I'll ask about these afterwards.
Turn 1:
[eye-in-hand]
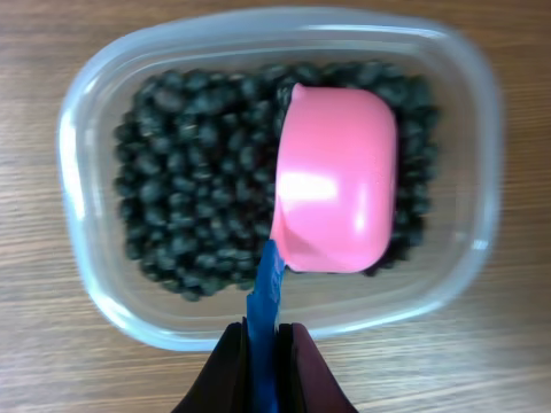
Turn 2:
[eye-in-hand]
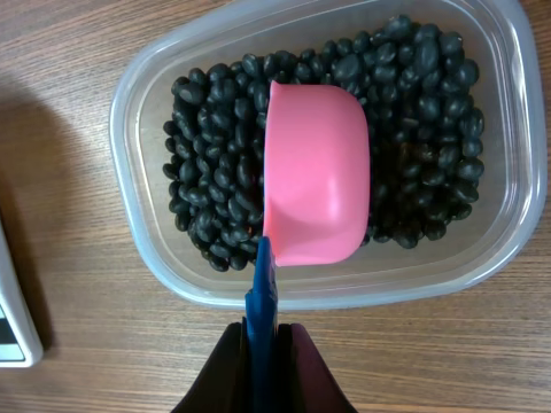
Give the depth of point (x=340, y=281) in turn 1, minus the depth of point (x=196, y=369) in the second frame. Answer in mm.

-37 mm

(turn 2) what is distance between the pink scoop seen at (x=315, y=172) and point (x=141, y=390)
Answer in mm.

246 mm

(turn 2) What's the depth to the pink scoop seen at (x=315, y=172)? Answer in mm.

130 mm

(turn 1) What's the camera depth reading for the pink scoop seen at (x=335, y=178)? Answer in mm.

132 mm

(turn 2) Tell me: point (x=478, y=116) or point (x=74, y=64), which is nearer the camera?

Point (x=478, y=116)

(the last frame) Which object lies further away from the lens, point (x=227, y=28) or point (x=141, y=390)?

Point (x=141, y=390)

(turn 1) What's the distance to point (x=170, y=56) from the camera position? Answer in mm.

128 mm

